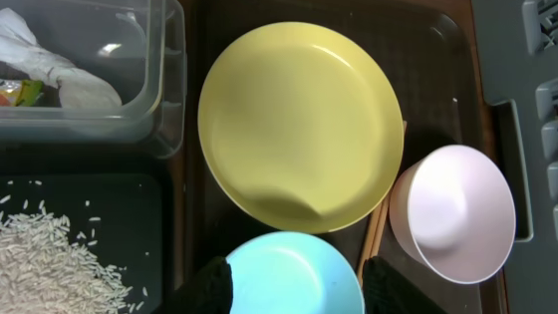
How much extra distance from the camera does the white bowl near (456, 213) have compared with point (153, 86)?
a. 0.27 metres
b. 0.15 metres
Answer: b. 0.15 metres
The black tray near (138, 208): less than 0.11 metres from camera?
a. No
b. Yes
Answer: a. No
Estimate how far the white bowl near (456, 213) lies from the black tray near (138, 208) in the physical scene.
a. 0.46 metres
b. 0.29 metres
Answer: b. 0.29 metres
